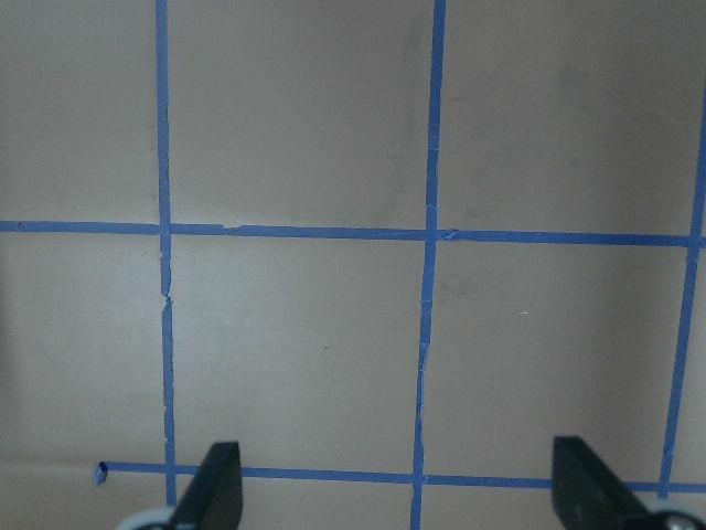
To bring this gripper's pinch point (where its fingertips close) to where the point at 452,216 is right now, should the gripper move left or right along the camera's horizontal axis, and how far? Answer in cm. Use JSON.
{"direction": "right", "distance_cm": 7.6}

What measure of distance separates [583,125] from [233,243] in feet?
1.074

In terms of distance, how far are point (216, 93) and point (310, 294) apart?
0.197 meters

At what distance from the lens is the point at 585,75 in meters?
0.440

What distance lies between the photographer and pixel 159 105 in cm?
45.5

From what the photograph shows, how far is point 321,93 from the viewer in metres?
0.449

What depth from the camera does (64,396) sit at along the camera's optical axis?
1.623ft

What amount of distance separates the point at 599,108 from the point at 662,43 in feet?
0.241

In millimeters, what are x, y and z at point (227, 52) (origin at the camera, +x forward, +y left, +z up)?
(447, 111, 188)

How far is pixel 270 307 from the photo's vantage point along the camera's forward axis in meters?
0.476

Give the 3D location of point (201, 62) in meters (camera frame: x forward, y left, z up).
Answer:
(0.449, 0.135, 0.180)

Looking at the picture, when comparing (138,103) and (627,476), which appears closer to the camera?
(138,103)

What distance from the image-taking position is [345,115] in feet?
1.480

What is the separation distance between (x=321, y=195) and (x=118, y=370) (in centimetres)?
25.6

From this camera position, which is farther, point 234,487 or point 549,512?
point 549,512

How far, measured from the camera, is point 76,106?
45.8 centimetres

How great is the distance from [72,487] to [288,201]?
0.359 meters

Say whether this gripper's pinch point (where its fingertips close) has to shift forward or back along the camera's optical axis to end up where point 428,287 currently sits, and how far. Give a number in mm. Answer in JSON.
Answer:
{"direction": "forward", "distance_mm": 309}

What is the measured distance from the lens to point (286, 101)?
45.1 centimetres

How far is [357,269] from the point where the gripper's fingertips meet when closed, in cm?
31.4

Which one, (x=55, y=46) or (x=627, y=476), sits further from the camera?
(x=627, y=476)

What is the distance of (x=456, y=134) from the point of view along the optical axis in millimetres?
450

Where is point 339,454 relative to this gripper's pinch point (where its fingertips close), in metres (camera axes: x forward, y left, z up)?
(0.333, 0.027, -0.123)

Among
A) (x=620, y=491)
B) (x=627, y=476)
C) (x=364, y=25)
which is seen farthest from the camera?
(x=627, y=476)

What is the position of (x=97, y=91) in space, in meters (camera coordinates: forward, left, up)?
(0.455, 0.229, 0.157)

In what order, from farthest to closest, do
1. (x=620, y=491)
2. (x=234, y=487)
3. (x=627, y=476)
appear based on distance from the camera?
(x=627, y=476) > (x=234, y=487) > (x=620, y=491)

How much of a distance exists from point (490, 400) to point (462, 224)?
0.549 feet
